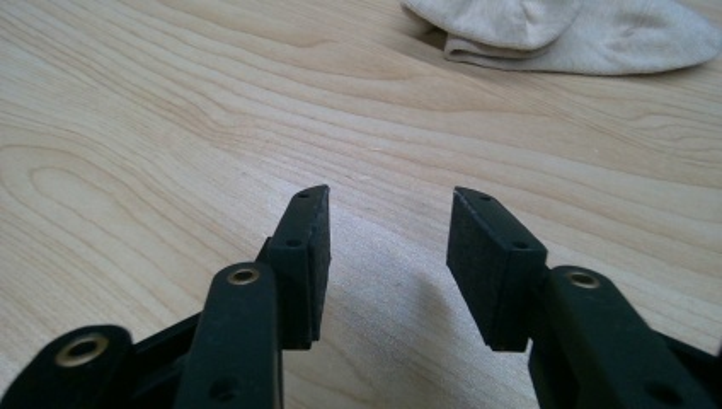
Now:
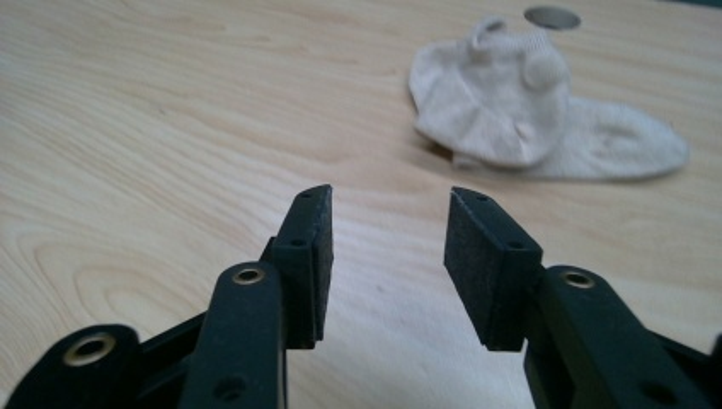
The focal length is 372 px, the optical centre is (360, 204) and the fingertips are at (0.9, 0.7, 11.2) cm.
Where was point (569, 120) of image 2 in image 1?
[585, 7]
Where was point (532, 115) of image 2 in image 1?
out of view
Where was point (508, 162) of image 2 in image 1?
[509, 45]
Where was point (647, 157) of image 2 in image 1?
[674, 49]
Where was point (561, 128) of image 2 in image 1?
[575, 3]
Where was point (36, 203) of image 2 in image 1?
out of view
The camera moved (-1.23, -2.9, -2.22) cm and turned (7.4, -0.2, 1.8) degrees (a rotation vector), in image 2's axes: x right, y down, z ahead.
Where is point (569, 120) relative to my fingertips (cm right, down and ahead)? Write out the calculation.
In image 1: (585, 7)
Lens distortion: small
Without the rotation = (585, 7) rotated by (-7.4, 0.2, -1.8) degrees = (569, 58)
Disparity in y = 58 - 120 = -62 px
Pixels from centre = 58 - 204 = -146 px
Depth = (focal length * move down - pixels from centre * move ahead) / disparity = (372 * (-2.9) - (-146) * (-2.22)) / (-62) = (-1078.8 - 324.12) / (-62) = -1402.92 / (-62) = 22.6 cm
Right of the camera = (x - centre x) * depth / focal length = (569 - 360) * 22.6 / 372 = 12.7 cm
Down from the camera = (y - centre y) * depth / focal length = (120 - 204) * 22.6 / 372 = -5.1 cm
Offset = (right, down, depth) - fingertips = (12.7, -5.1, 22.6) - (0.9, 0.7, 11.2) = (11.8, -5.8, 11.4) cm
Between the fingers? no
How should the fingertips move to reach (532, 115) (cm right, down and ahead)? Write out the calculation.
In image 1: out of view, so can't triangulate
Depth ~ 19.9 cm
Right of the camera = (x - centre x) * depth / focal length = (532 - 360) * 19.9 / 372 = 9.2 cm
Down from the camera = (y - centre y) * depth / focal length = (115 - 204) * 19.9 / 372 = -4.8 cm
Offset = (right, down, depth) - fingertips = (9.2, -4.8, 19.9) - (0.9, 0.7, 11.2) = (8.3, -5.5, 8.7) cm
Between the fingers? no
